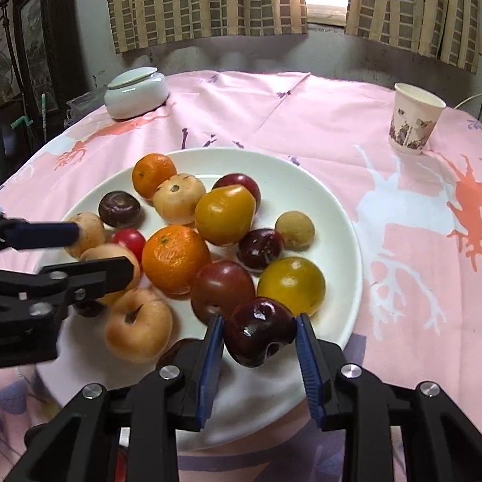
The dark purple fruit at pixel 260,326 vs the paper cup: smaller in real life is the dark purple fruit.
Carrying the red tomato at pixel 128,238 to the white oval plate at pixel 253,398 means a horizontal move to the right in the frame.
For the red tomato at pixel 128,238 to end up where the dark purple fruit at pixel 260,326 is, the camera-frame move is 10cm to the right, 4cm down and 7cm back.
the on-screen vertical direction for getting the paper cup to the white oval plate at pixel 253,398 is down
